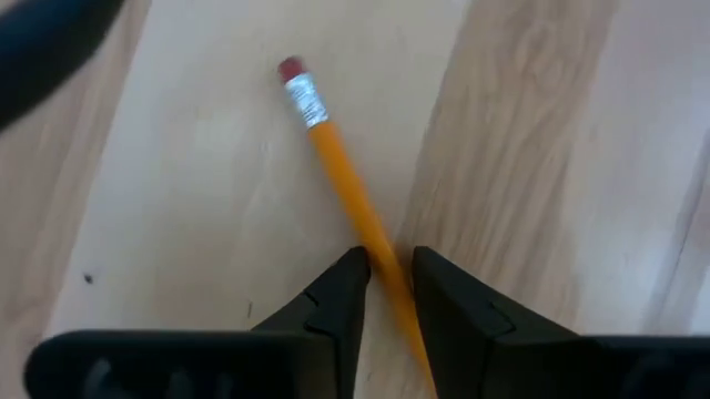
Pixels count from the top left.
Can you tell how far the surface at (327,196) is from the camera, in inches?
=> 3.7
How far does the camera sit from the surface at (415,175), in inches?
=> 3.8
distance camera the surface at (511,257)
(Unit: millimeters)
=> 100
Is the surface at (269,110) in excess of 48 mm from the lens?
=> yes
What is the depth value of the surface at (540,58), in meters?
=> 0.093
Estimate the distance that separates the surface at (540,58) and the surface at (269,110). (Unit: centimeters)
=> 7.2
